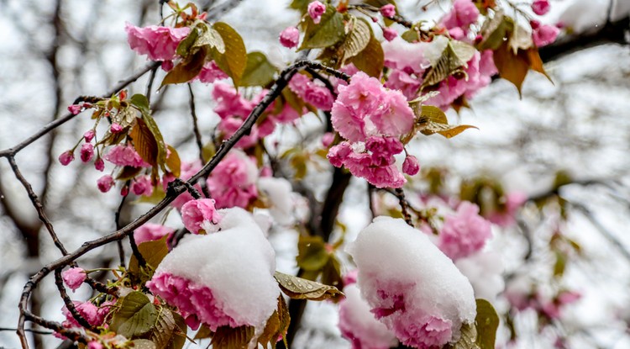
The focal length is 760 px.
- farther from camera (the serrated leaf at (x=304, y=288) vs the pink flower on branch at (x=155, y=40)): pink flower on branch
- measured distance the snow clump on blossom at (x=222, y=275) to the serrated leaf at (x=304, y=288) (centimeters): 5.4
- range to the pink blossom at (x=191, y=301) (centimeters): 41.9
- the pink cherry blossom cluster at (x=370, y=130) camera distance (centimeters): 44.5
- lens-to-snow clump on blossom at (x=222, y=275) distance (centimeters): 41.6
